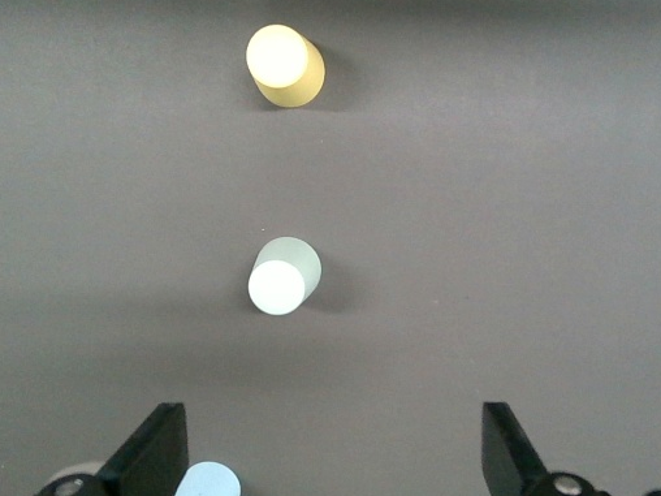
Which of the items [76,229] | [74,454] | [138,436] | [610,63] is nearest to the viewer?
[138,436]

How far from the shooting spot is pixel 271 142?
0.564 m

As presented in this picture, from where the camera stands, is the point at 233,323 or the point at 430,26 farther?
the point at 233,323

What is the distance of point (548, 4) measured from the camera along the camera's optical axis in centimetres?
51.9

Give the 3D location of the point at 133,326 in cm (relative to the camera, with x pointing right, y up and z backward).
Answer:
(-23.5, -9.3, -61.4)

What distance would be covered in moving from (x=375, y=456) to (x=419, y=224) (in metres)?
0.294

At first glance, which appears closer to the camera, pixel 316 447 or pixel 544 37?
pixel 544 37

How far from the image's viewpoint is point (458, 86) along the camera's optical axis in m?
0.540

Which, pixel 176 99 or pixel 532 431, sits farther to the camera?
pixel 532 431

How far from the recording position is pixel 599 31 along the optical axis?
0.520m

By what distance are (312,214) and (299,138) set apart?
0.280ft

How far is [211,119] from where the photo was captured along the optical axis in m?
0.564

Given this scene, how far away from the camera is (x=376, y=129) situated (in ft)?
1.818

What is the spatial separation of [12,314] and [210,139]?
32.3 centimetres

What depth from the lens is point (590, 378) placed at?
58.7 cm

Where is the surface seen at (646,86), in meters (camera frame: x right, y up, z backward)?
(0.345, 0.176, -0.526)

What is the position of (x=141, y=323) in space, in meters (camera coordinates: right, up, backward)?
(-0.225, -0.090, -0.612)

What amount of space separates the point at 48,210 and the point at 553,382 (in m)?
0.628

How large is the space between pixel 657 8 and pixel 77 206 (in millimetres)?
678

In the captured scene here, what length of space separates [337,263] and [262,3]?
11.63 inches

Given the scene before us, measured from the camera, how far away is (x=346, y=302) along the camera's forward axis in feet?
1.939

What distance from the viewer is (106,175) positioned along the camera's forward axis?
584 millimetres

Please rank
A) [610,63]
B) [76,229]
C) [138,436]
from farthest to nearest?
[76,229], [610,63], [138,436]
